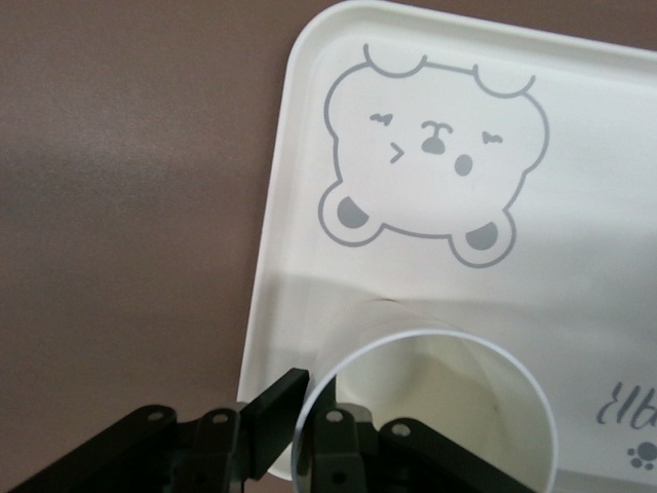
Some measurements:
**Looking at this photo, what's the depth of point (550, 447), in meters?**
0.132 m

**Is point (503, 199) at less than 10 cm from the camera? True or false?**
false

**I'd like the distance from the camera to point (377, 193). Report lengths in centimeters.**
18.5 cm

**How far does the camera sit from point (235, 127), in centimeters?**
18.5 cm

